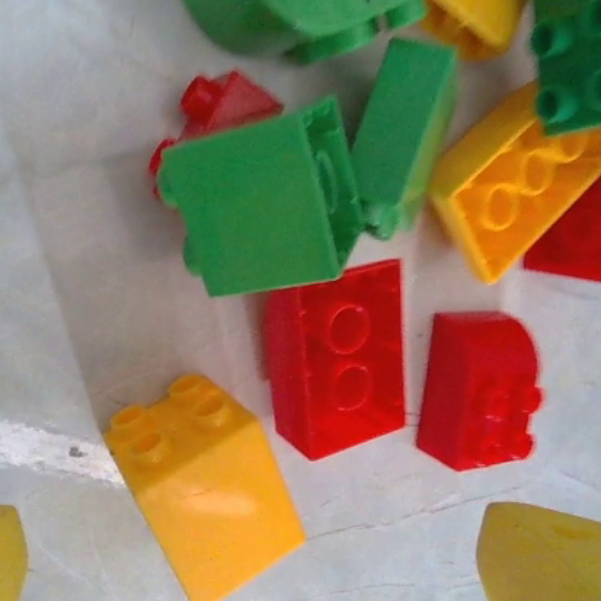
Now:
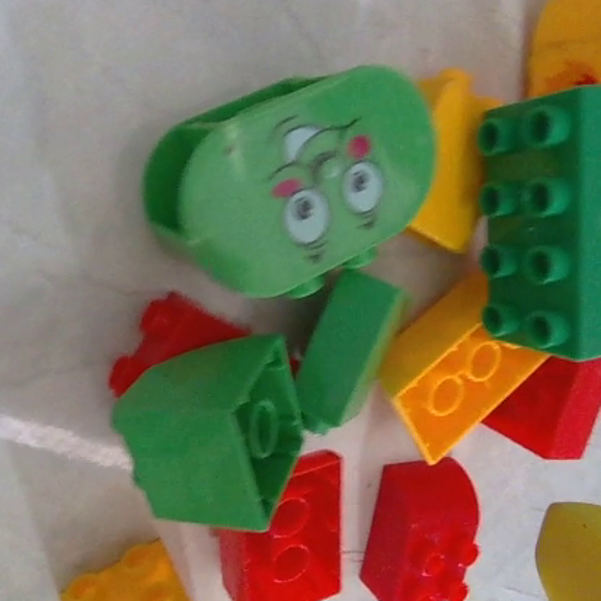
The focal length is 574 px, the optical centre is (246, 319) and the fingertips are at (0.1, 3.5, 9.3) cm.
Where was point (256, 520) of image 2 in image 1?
[331, 263]
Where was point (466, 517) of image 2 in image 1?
[527, 359]
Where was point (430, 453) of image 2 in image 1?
[488, 269]
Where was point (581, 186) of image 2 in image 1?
out of view
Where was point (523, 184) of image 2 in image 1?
out of view
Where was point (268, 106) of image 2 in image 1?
out of view
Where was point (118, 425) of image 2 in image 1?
[167, 187]
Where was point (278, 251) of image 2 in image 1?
out of view
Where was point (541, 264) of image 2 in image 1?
out of view
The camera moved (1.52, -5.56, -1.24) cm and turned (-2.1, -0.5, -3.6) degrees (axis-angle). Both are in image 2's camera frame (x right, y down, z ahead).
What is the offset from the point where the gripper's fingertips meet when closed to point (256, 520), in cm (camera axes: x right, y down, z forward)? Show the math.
In image 1: (331, 263)
Lens distortion: small
Corrected for the turn = (331, 263) rotated by (2.1, 0.5, 3.6) degrees = (341, 247)
Parallax in y = 247 - 520 = -273 px
Pixels from centre = 247 - 319 = -72 px
Depth = (focal length · move down - pixels from centre · move ahead) / parallax = (574 · (-5.56) - (-72) · (-1.24)) / (-273) = (-3191.44 - 89.28) / (-273) = -3280.72 / (-273) = 12.0 cm
Right of the camera = (x - centre x) · depth / focal length = (256 - 246) · 12.0 / 574 = 0.2 cm
Down from the camera = (y - centre y) · depth / focal length = (520 - 319) · 12.0 / 574 = 4.2 cm
From the fingertips = (right, down, depth) - fingertips = (0.2, 4.2, 12.0) - (0.1, 3.5, 9.3) = (0.1, 0.7, 2.7) cm
If I closed now, would that point be between the fingertips? no
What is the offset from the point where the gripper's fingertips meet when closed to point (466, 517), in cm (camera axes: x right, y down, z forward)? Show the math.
In image 1: (527, 359)
Lens distortion: small
Corrected for the turn = (527, 359) rotated by (2.1, 0.5, 3.6) degrees = (530, 356)
Parallax in y = 356 - 517 = -161 px
Pixels from centre = 356 - 319 = 37 px
Depth = (focal length · move down - pixels from centre · move ahead) / parallax = (574 · (-5.56) - 37 · (-1.24)) / (-161) = (-3191.44 - (-45.88)) / (-161) = -3145.56 / (-161) = 19.5 cm
Right of the camera = (x - centre x) · depth / focal length = (466 - 246) · 19.5 / 574 = 7.5 cm
Down from the camera = (y - centre y) · depth / focal length = (517 - 319) · 19.5 / 574 = 6.7 cm
From the fingertips = (right, down, depth) - fingertips = (7.5, 6.7, 19.5) - (0.1, 3.5, 9.3) = (7.4, 3.2, 10.2) cm
If I closed now, would that point be between the fingertips? no
